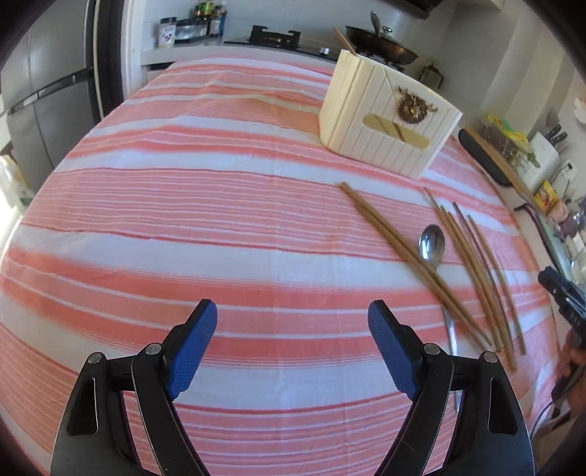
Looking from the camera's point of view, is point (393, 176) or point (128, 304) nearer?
point (128, 304)

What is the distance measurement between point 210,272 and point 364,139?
22.2cm

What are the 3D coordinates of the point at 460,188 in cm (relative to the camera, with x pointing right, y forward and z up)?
(30.8, 31.9, 9.9)

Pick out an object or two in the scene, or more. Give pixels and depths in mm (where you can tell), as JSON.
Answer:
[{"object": "fridge", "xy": [48, 103]}, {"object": "metal spoon", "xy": [432, 245], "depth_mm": 184}, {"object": "pink-striped tablecloth", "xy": [201, 205], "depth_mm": 169}, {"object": "white ribbed utensil holder", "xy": [385, 117], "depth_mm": 211}]

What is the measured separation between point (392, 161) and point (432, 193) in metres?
0.079

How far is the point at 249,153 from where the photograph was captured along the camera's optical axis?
219 mm

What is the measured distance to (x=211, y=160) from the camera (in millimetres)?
202

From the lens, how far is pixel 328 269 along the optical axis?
0.162 metres

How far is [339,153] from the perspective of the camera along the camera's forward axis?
0.260 meters

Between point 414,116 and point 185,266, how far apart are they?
270mm

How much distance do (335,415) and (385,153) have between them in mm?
274

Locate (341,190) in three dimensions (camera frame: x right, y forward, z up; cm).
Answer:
(5.1, 21.7, 5.1)

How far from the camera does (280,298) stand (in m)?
0.141

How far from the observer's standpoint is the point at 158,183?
172mm

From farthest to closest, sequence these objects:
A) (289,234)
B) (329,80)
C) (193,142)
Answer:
(329,80) > (193,142) > (289,234)

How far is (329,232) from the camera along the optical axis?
183 millimetres

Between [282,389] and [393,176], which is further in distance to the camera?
[393,176]

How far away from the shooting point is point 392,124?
0.711ft
